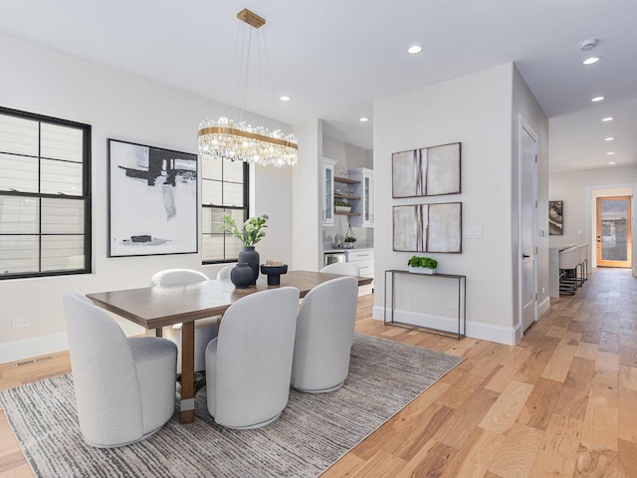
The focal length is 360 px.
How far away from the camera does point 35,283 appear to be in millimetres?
3256

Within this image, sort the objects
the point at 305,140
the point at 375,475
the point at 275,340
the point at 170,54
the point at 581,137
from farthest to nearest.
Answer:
1. the point at 581,137
2. the point at 305,140
3. the point at 170,54
4. the point at 275,340
5. the point at 375,475

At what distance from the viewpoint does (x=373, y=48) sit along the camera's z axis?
3270mm

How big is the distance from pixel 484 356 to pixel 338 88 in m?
3.22

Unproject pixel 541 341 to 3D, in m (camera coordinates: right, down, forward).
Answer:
(2.32, 1.06, 3.74)

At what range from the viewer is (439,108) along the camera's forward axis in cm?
403

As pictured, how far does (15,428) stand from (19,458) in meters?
0.37

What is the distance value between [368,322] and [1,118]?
13.8 ft

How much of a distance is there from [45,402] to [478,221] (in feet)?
13.0

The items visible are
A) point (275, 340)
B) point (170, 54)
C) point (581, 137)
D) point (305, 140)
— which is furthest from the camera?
point (581, 137)

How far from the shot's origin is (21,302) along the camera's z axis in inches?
125

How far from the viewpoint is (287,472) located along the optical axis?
1.70 m

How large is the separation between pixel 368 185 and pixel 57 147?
16.1 feet

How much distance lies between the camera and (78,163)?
3596 mm

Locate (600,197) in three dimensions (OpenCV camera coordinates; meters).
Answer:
(8.60, -1.26, 10.98)

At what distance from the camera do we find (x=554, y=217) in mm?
10203

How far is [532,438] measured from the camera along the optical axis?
199cm

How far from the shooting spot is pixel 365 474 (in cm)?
171

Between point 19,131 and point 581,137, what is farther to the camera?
point 581,137

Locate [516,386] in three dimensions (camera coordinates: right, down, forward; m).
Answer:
(1.45, 1.09, 2.65)

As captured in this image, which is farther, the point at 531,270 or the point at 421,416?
the point at 531,270

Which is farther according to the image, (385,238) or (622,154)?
(622,154)

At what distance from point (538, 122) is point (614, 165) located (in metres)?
6.33
